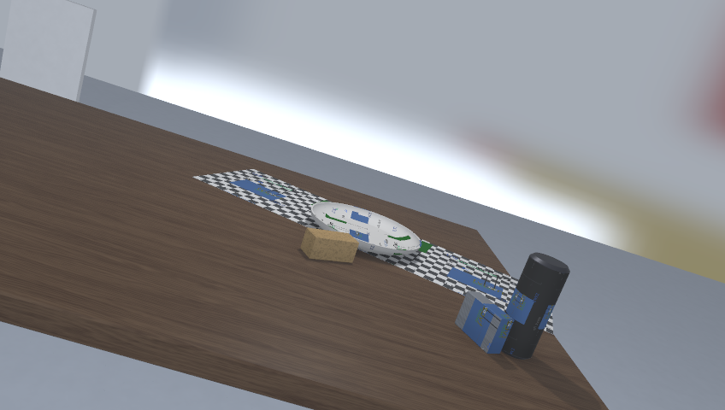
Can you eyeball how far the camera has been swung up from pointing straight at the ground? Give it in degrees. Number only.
77

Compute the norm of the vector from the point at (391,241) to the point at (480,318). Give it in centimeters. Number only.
32

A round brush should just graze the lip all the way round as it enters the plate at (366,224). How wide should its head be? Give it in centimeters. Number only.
20

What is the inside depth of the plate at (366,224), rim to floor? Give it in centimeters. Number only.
2

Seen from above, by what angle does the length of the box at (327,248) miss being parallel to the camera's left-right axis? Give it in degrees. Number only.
30

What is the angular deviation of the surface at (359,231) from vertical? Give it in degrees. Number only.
90

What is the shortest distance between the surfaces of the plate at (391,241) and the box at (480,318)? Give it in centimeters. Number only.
18

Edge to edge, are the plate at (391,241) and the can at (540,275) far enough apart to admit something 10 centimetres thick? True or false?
true

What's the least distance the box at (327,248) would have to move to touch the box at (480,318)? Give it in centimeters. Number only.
19

